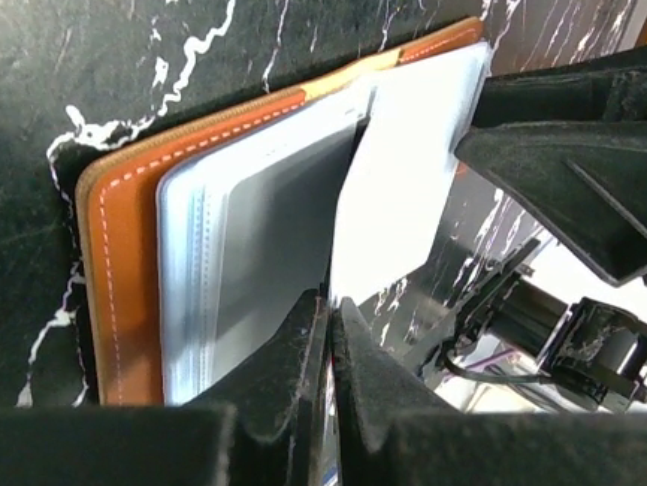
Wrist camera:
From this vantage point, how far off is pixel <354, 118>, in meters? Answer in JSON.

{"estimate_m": 0.153}

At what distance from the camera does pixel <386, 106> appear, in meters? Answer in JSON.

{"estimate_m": 0.164}

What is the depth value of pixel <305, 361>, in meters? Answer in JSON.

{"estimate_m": 0.098}

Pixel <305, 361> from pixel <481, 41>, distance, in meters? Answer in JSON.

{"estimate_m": 0.143}

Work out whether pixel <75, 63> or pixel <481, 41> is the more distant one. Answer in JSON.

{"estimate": "pixel <481, 41>"}

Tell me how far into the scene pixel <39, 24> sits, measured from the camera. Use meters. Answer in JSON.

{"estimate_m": 0.082}

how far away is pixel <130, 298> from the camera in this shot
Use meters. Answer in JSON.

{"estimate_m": 0.118}

